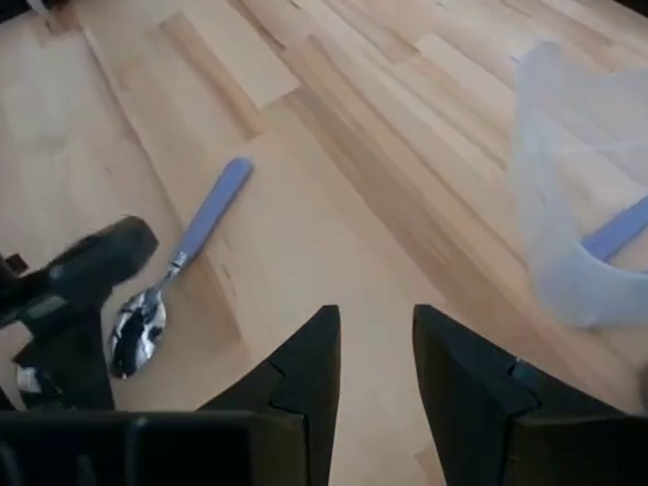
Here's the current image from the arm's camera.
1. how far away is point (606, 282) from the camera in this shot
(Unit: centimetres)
17.4 cm or so.
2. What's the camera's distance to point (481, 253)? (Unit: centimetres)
Roughly 26.4 cm from the viewpoint.
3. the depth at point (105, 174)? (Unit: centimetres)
About 34.9 cm from the camera.
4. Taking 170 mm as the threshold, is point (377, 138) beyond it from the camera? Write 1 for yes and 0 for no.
1
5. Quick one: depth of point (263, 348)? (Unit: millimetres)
Roughly 257 mm.
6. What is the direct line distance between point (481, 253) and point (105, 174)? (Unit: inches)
That's roughly 11.3 in.
